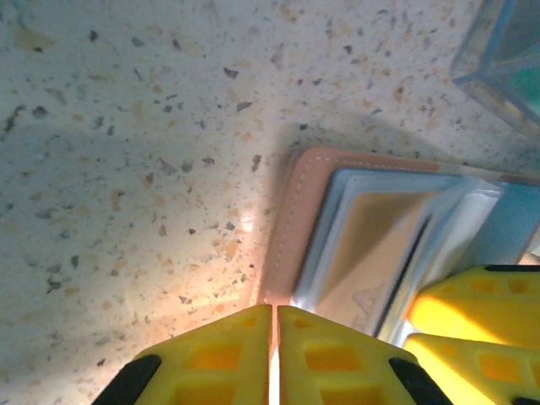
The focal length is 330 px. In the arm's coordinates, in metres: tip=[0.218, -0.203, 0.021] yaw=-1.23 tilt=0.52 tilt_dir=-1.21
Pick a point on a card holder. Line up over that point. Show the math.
Card holder: pixel (291, 228)
Spot straight below the gripper: (257, 299)
Offset right in the picture ~ 0.009 m
Offset up in the picture ~ 0.025 m
Picture right, in the arm's axes = (cos(yaw), sin(yaw)) = (cos(-1.23), sin(-1.23)) = (0.334, -0.942)
Picture up, in the arm's axes = (-sin(yaw), cos(yaw)) = (0.942, 0.334)
Move = offset right * picture right + offset up * picture up = 0.009 * (0.334, -0.942) + 0.025 * (0.942, 0.334) = (0.027, 0.000) m
Target = tip + move = (0.218, -0.203) + (0.027, 0.000) = (0.245, -0.203) m
Length of the move = sqrt(0.027**2 + 0.000**2) = 0.027 m
Already lined up (within 0.02 m)? 0.027 >= 0.02, so no
